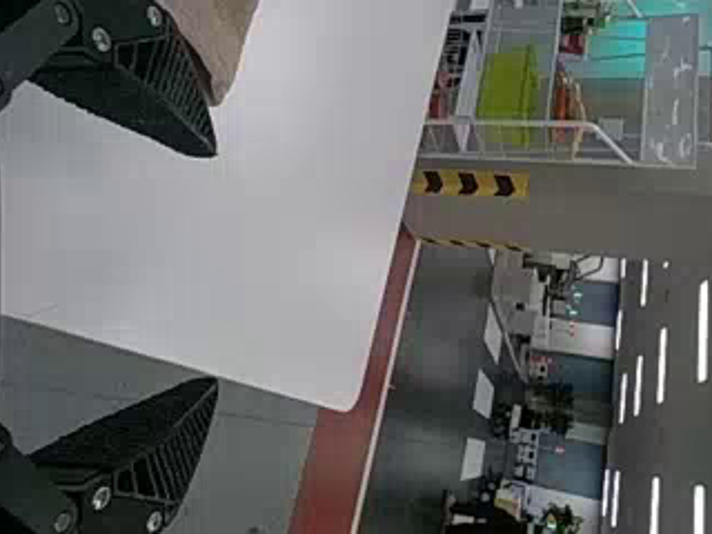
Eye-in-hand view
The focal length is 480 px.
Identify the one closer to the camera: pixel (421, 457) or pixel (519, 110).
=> Going with pixel (519, 110).
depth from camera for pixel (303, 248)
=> Estimated at 0.49 m.
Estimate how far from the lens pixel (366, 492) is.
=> Roughly 3.10 m.
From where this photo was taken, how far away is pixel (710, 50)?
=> I'd say 2.08 m.
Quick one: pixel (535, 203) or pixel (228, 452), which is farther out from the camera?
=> That would be pixel (535, 203).
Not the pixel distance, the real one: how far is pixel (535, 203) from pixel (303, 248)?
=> Just about 2.25 m.
